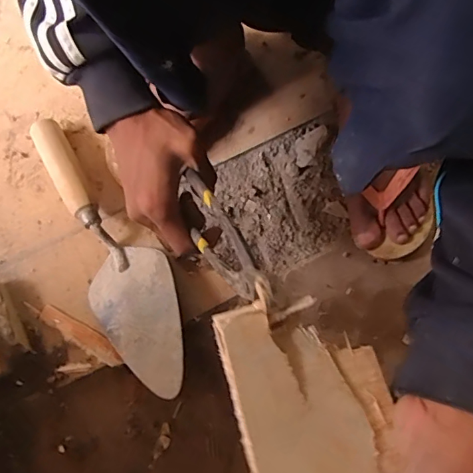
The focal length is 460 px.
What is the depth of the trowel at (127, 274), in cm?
48.2
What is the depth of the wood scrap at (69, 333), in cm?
48.5
